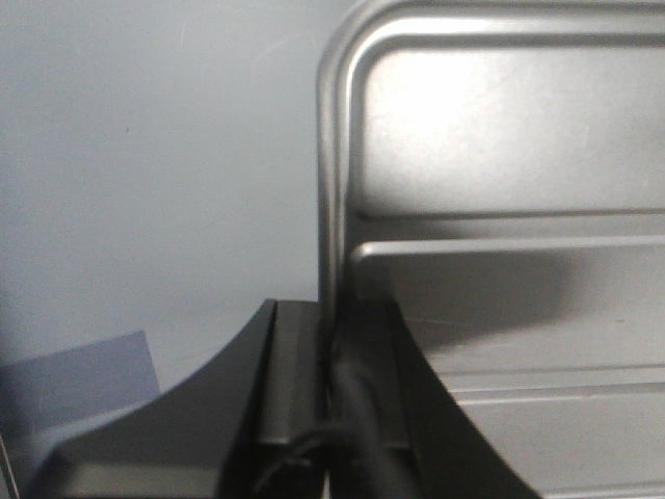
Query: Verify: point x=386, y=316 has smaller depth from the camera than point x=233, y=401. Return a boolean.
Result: false
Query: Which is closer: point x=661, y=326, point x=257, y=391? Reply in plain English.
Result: Going with point x=257, y=391.
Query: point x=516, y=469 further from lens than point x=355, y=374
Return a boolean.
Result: true
